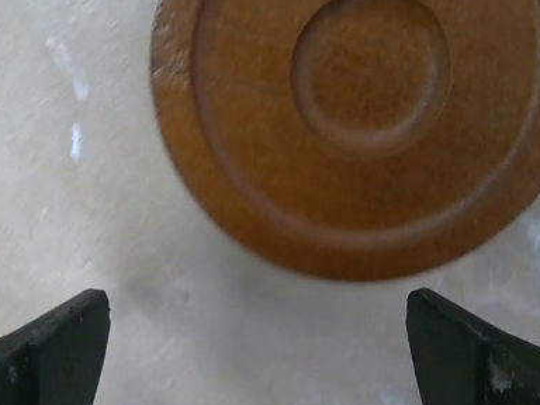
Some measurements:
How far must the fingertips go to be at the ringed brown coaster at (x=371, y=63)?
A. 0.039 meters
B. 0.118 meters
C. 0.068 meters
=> C
